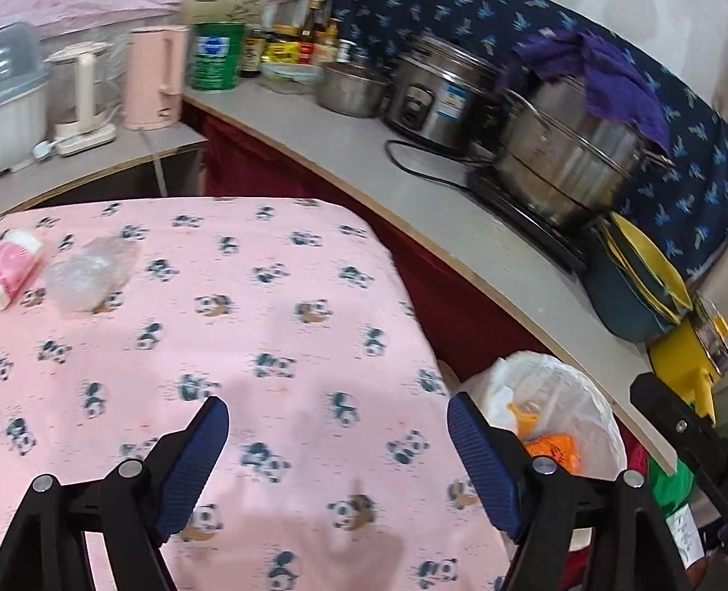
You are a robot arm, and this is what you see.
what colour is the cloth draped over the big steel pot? Purple
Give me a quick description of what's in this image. Two black grippers with blue pads reach over a table with a pink panda-print cover, next to a grey counter holding pots, kitchen appliances and bottles, with a lined trash bin at the side.
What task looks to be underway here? Possibly clearing rubbish off the table
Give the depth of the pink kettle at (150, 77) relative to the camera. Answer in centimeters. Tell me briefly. Around 50.4 centimeters.
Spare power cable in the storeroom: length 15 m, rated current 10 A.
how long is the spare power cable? The spare power cable is 15 m long.
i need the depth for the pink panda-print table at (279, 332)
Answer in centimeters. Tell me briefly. 31.9 centimeters.
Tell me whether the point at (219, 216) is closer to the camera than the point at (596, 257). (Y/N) Y
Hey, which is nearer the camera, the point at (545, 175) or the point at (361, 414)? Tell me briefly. The point at (361, 414) is closer to the camera.
